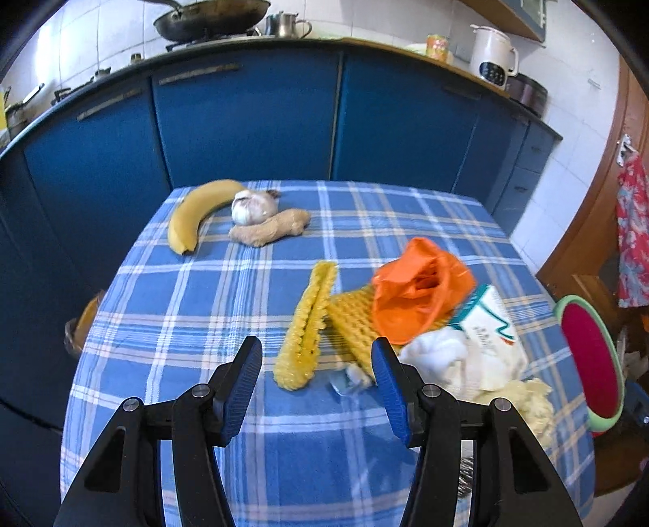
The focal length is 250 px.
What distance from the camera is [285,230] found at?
0.873 feet

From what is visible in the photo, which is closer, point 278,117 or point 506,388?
point 506,388

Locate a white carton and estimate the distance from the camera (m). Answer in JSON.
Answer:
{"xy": [490, 327], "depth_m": 0.151}

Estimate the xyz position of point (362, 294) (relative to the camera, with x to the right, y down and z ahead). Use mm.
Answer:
(33, 13, 189)

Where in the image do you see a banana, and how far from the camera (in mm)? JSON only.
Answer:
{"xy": [194, 214], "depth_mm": 265}

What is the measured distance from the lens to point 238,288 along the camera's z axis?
0.738ft

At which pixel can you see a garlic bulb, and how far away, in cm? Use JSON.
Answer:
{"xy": [253, 206], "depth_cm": 26.7}

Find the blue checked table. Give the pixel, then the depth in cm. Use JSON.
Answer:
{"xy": [203, 292], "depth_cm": 22.0}

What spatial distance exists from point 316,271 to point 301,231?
4.44 inches

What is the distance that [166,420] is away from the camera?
6.3cm

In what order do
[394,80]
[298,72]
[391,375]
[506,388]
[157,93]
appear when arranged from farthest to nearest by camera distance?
[394,80]
[298,72]
[157,93]
[506,388]
[391,375]

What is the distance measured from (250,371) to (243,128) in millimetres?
486

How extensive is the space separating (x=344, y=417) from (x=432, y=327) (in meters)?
0.087

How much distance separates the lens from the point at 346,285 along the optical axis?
23.5 cm

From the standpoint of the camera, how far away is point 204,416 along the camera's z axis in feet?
0.215

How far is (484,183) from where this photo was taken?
0.778 metres

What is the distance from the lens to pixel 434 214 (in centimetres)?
33.2

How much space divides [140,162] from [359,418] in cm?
56.9

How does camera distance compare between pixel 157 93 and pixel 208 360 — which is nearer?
pixel 208 360

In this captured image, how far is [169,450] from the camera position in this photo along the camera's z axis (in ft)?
0.401

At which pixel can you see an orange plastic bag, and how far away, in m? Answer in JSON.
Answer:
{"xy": [422, 295], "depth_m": 0.165}

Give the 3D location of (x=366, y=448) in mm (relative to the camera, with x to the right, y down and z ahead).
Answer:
(33, 117, 140)
